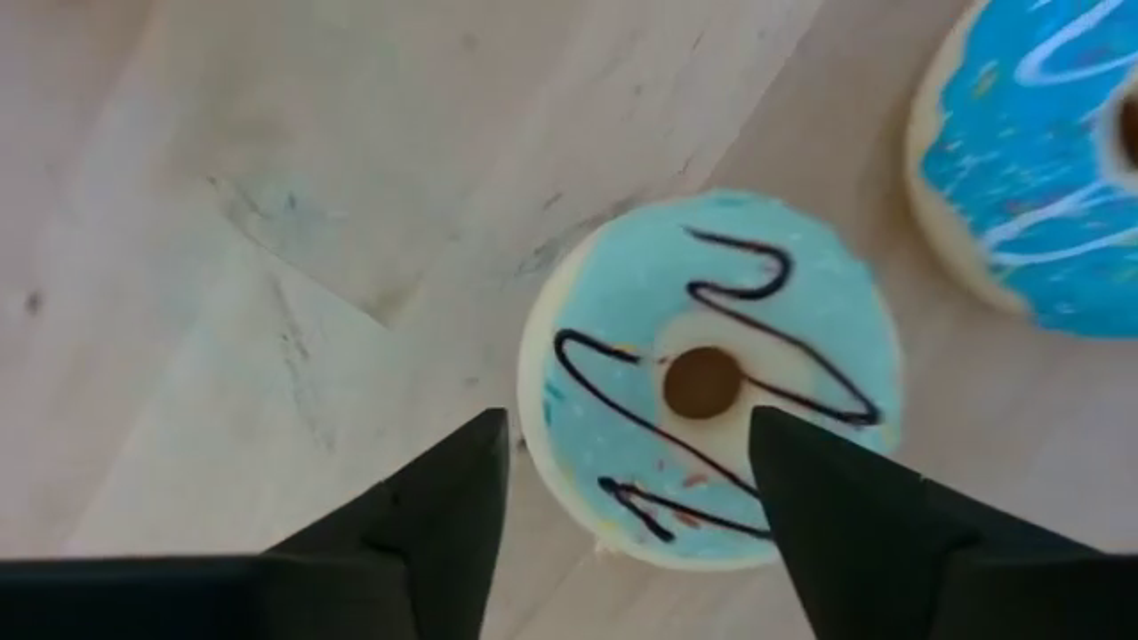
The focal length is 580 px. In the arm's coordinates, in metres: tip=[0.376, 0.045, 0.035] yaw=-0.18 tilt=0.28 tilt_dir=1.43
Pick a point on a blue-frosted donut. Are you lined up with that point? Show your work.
Blue-frosted donut: pixel (713, 269)
Going straight down, the gripper lands at: (623, 416)
Gap right in the picture ~ 0.018 m
Gap up in the picture ~ 0.031 m
Picture right, in the arm's axes = (cos(yaw), sin(yaw)) = (cos(-0.18), sin(-0.18)) = (0.984, -0.179)
Picture up, in the arm's axes = (-sin(yaw), cos(yaw)) = (0.179, 0.984)
Move = gap right * picture right + gap up * picture up = 0.018 * (0.984, -0.179) + 0.031 * (0.179, 0.984) = (0.023, 0.027) m
New position = tip + move = (0.376, 0.045) + (0.023, 0.027) = (0.399, 0.072) m
Distance to move = sqrt(0.023**2 + 0.027**2) = 0.035 m
Lined up (within 0.02 m)? 0.035 >= 0.02, so no
